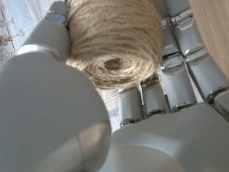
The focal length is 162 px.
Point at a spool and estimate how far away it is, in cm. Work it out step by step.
Position in the image: (111, 7)
Endpoints: (68, 16), (156, 12)
Size in the image = sqrt((156 - 68)**2 + (16 - 12)**2) = 88 px
True size ~ 5.1 cm
Depth = focal length * true size / size in the image = 162 * 5.1 / 88 = 9.4 cm
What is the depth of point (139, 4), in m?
0.090
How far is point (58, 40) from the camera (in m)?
0.082
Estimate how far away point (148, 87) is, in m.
0.126
